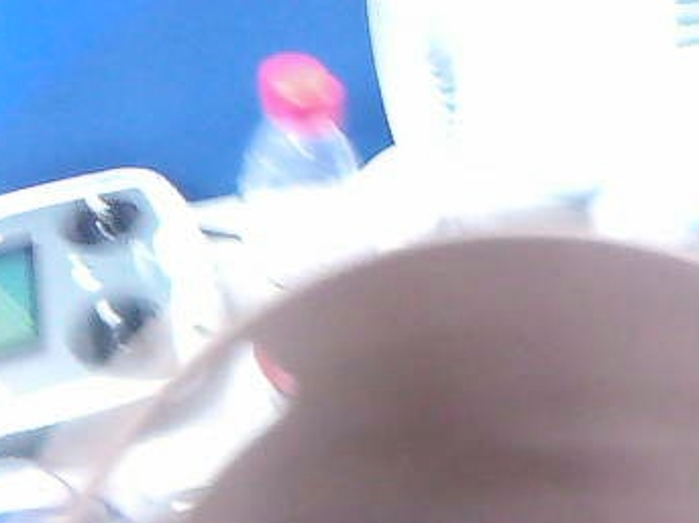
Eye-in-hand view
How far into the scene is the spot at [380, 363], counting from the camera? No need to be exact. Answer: Its depth is about 25 cm.
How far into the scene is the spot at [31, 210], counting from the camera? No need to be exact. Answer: Its depth is about 63 cm.
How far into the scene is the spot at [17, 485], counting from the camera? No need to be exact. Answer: Its depth is about 53 cm.
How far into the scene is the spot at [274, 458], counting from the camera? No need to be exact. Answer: Its depth is about 25 cm.
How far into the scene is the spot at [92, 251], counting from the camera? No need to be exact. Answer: Its depth is about 60 cm.
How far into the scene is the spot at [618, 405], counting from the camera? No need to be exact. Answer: Its depth is about 27 cm.
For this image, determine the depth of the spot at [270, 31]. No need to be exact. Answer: About 63 cm from the camera.
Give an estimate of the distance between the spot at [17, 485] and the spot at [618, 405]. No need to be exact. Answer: About 38 cm apart.
